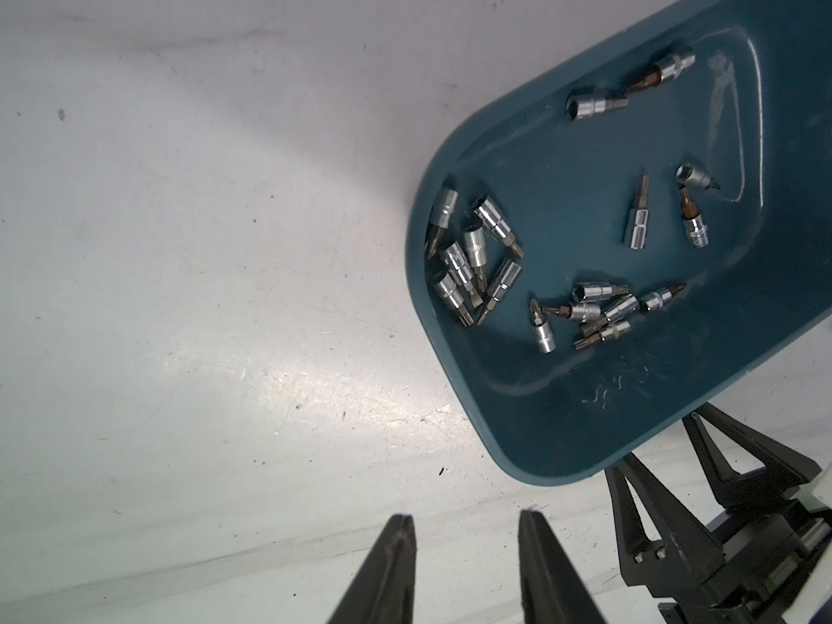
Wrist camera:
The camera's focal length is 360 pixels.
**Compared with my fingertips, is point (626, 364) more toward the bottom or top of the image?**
Point (626, 364) is nearer the top of the image than the fingertips.

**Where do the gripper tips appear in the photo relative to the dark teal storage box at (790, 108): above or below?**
The gripper tips appear below the dark teal storage box at (790, 108) in the photo.

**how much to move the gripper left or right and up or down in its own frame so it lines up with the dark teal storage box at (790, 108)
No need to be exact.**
It's 19 cm to the right and 10 cm up in the gripper's frame.

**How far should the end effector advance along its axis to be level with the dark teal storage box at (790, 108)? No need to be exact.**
Roughly 17 cm ahead of the tips.

